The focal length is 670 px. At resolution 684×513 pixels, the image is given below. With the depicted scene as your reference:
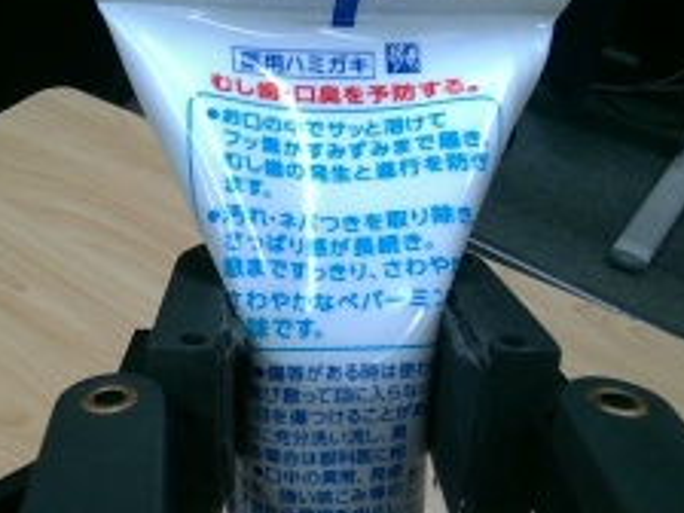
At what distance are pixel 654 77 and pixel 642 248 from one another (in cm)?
67.2

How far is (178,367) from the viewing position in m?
0.073

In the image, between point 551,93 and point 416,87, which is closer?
point 416,87

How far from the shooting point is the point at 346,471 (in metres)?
0.086

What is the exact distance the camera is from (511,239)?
1.391 meters

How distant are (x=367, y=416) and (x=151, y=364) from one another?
29mm

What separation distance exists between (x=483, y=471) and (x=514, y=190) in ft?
4.841

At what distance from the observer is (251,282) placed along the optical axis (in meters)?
0.084

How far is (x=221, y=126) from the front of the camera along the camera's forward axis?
0.083 metres

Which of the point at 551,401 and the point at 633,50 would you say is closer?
the point at 551,401

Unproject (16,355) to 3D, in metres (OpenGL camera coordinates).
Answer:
(-0.177, -0.054, -0.342)

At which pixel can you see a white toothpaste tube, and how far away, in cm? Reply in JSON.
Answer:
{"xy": [334, 212], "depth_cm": 8.4}

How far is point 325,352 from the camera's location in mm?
85

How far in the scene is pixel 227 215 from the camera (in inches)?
3.29

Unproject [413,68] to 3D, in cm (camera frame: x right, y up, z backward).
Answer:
(0.9, 2.4, -8.6)

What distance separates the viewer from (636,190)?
4.954ft

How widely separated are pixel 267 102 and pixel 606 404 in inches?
2.08

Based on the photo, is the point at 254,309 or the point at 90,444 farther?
the point at 254,309
